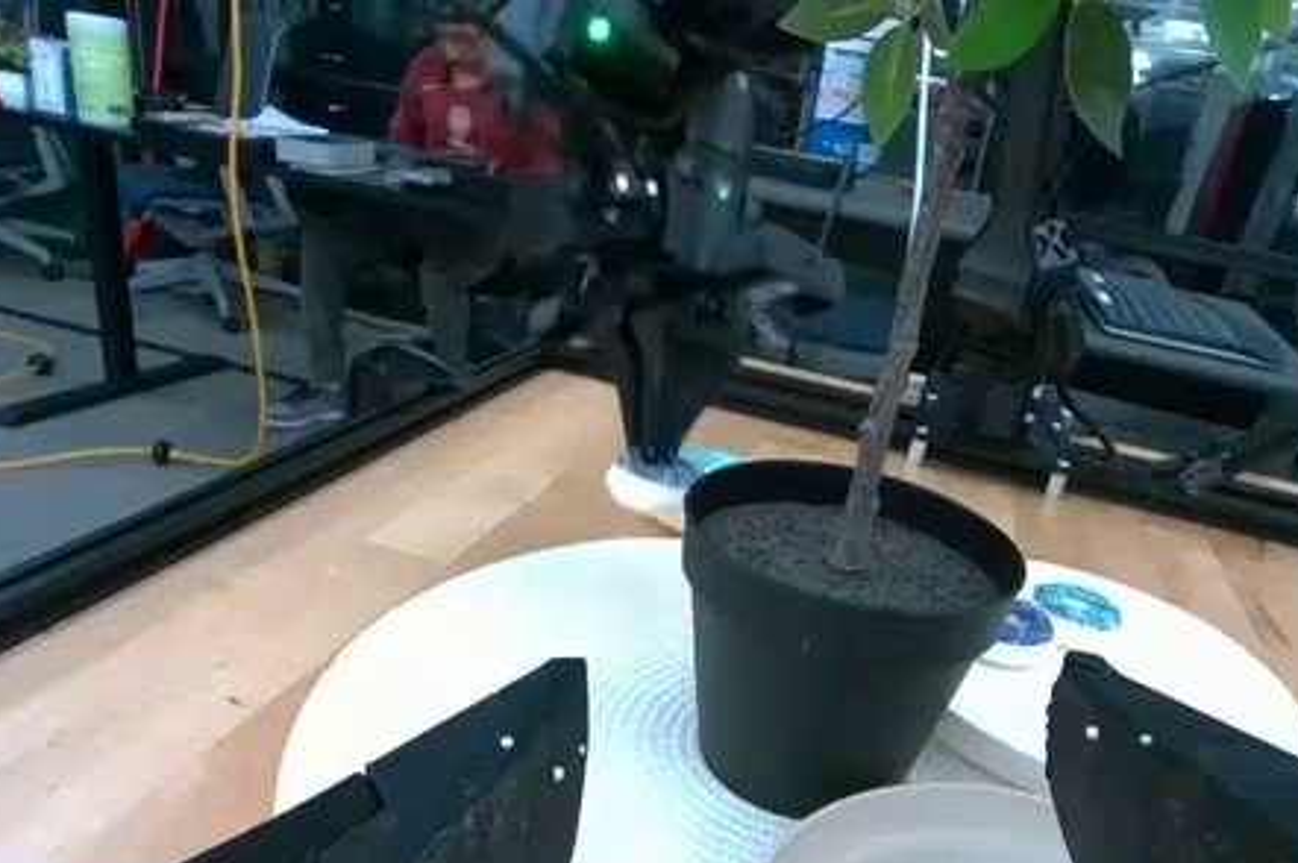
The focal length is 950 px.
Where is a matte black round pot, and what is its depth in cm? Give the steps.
Position in the image: (829, 676)
Edge pixels: (694, 638), (994, 638)
Size in the image = 994 - 694 = 300 px
Physical size ~ 10.0 cm
Distance from the camera = focal length * physical size / size in the image = 950 * 10.0 / 300 = 31.7 cm
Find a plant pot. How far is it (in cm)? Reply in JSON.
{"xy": [7, 77], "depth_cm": 213.9}
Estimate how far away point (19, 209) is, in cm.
340.8
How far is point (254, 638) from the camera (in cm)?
38.8
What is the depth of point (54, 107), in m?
2.12
